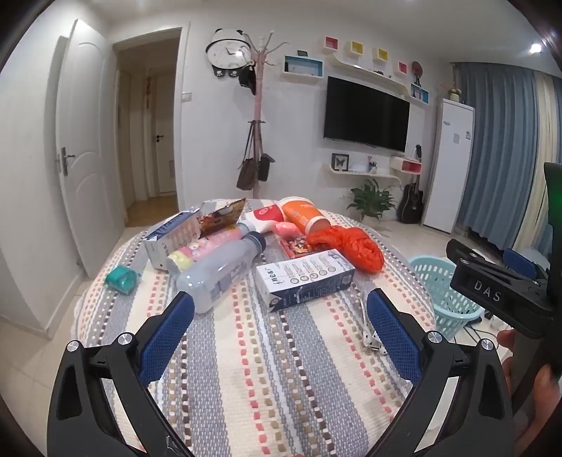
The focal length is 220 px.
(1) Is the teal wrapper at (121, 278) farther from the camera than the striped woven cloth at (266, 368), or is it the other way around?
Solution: the teal wrapper
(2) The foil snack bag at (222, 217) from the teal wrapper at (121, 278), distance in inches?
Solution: 7.4 in
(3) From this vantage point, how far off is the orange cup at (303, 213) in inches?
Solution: 16.7 in
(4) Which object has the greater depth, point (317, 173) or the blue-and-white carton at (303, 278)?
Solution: point (317, 173)
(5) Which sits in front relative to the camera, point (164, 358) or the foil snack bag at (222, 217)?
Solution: point (164, 358)
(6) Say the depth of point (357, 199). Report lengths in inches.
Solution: 81.8 in
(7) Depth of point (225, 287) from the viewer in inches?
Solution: 10.6 in
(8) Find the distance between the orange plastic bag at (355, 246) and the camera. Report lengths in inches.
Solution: 13.1 in
